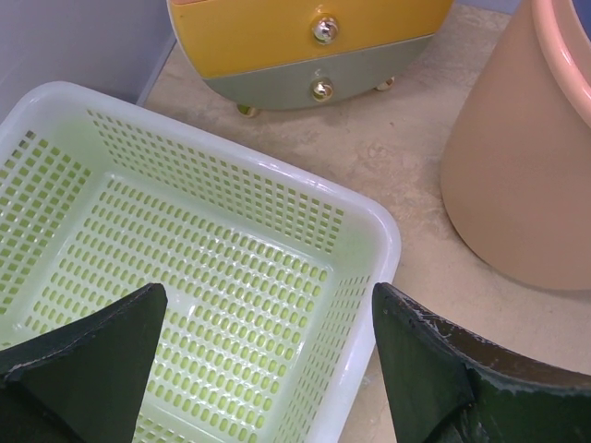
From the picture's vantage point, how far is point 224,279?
1.271 ft

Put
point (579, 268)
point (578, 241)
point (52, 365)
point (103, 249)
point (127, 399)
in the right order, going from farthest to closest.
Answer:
point (103, 249)
point (579, 268)
point (578, 241)
point (127, 399)
point (52, 365)

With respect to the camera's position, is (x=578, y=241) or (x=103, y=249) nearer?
(x=578, y=241)

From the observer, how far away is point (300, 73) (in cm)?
36.8

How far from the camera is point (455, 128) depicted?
34.0 cm

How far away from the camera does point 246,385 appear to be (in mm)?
356

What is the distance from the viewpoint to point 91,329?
3.73 inches

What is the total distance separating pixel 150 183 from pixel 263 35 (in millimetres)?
193

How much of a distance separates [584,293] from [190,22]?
1.383ft

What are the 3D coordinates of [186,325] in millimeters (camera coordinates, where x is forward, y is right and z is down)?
(375, -104, 99)

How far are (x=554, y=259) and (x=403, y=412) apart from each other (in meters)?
0.246

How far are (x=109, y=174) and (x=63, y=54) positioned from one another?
124 mm

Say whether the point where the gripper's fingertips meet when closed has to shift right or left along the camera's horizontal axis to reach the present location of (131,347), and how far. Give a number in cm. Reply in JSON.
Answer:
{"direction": "left", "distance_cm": 3.8}

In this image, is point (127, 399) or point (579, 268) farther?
point (579, 268)

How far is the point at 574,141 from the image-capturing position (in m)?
0.200

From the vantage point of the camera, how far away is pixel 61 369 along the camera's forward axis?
0.255 ft

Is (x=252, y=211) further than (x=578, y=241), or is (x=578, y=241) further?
(x=252, y=211)

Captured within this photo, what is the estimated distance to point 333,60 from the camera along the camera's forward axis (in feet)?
1.179

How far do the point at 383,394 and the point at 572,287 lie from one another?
0.184m

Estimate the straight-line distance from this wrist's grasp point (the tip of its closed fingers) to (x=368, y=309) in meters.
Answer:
0.145

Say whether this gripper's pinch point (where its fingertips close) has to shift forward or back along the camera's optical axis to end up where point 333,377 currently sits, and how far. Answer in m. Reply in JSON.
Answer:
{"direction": "forward", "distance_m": 0.117}

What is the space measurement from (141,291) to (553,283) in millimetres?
340

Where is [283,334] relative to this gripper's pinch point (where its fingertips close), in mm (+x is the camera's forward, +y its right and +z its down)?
(223, -2, 80)

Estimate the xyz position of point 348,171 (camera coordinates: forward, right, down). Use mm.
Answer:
(425, 56, -53)

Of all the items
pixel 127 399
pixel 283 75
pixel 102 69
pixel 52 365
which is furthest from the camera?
pixel 102 69

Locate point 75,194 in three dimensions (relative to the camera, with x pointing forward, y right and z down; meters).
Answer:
(0.401, -0.225, -0.028)

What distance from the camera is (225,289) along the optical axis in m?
0.384
